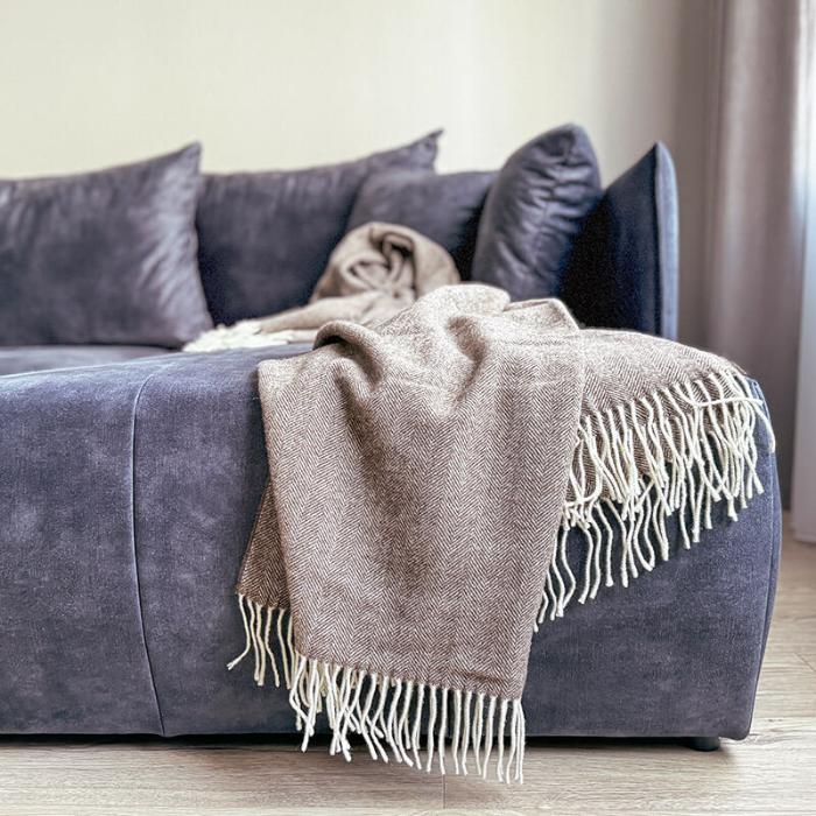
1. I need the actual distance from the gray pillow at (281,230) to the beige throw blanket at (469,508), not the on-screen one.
1.28 m
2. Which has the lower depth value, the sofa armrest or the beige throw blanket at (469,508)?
the beige throw blanket
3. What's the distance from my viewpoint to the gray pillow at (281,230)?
2.64 m
